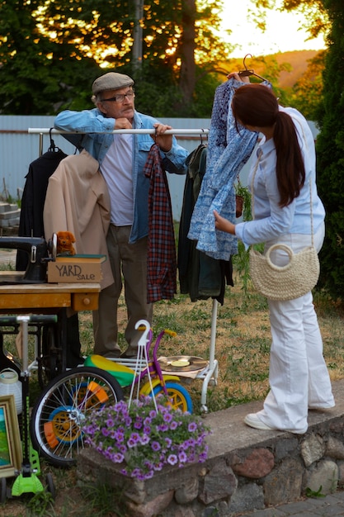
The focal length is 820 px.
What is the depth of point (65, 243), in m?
4.285
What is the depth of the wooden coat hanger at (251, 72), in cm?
448.8
